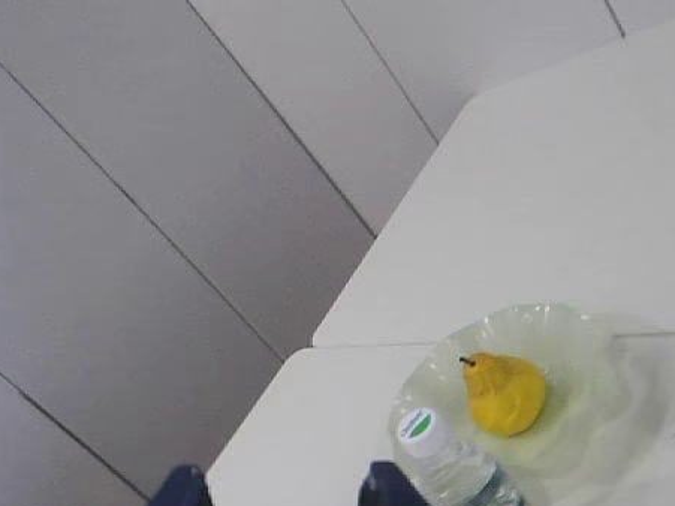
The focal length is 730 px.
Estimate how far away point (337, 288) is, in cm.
178.8
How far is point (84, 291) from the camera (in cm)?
138.9
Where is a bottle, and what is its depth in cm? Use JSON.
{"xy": [463, 482], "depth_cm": 50.2}
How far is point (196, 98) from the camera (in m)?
1.569
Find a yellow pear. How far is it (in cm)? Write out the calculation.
Pixel: (506, 385)
Opposite edges: (499, 355), (515, 433)
Apparent size = sqrt((515 - 499)^2 + (433 - 355)^2) = 80 px
Real size ≈ 7.2 cm
Depth = focal length * real size / apparent size = 730 * 7.2 / 80 = 65.7 cm
